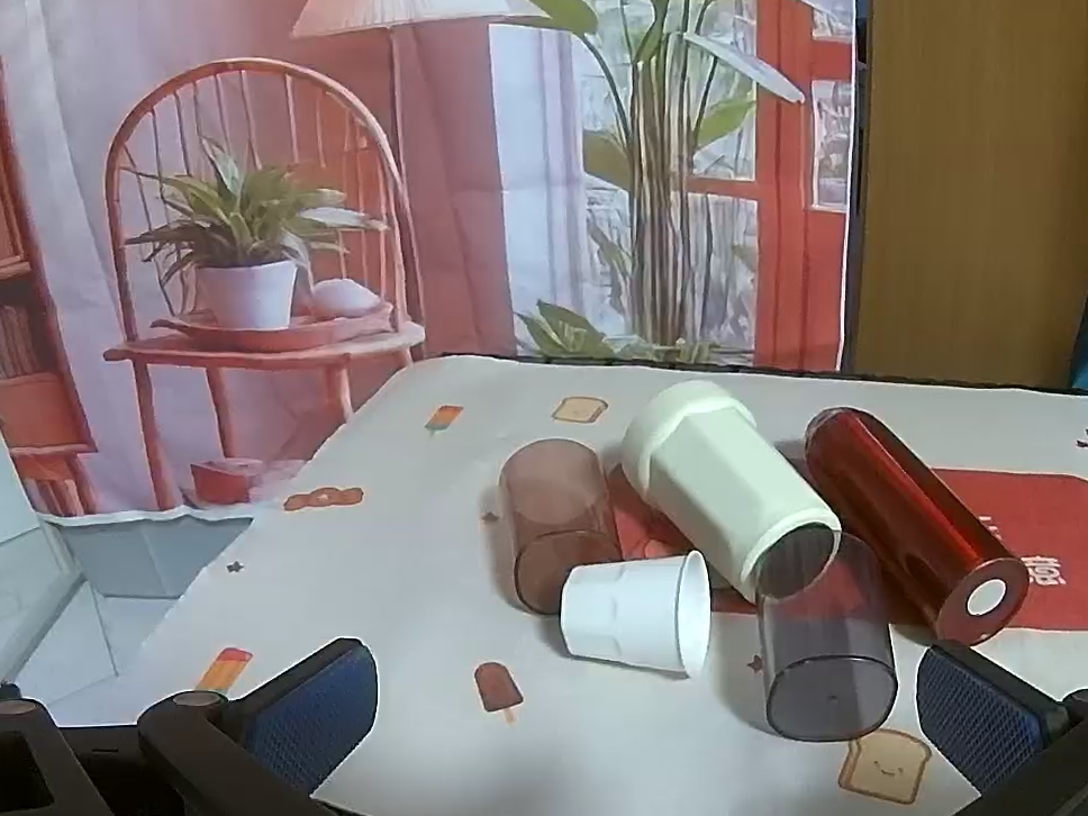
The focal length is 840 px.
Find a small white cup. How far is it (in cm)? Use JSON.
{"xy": [643, 612], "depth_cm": 41.1}
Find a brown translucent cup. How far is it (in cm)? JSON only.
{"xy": [561, 520], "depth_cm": 46.5}
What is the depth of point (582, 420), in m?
0.684
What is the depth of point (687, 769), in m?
0.381
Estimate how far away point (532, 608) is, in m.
0.472
